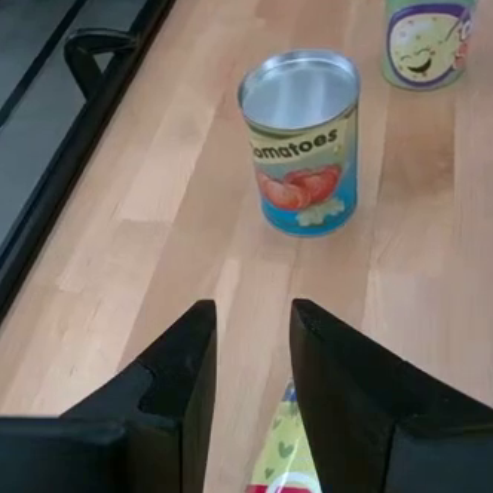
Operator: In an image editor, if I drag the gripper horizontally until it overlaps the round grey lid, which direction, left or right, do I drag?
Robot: Right
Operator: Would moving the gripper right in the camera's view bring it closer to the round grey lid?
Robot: Yes
